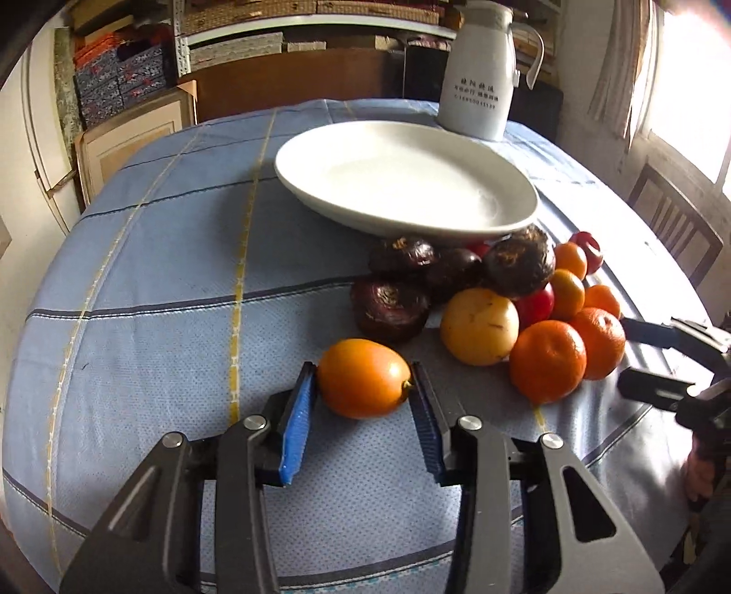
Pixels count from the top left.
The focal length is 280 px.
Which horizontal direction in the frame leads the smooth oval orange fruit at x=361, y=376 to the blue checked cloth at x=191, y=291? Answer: left
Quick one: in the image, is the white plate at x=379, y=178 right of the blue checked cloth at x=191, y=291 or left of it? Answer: right
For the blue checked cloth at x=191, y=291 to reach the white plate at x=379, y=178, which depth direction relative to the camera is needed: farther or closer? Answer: farther
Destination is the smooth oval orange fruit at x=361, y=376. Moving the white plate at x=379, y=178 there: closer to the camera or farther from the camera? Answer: closer
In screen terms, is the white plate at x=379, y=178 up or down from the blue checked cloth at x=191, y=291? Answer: up
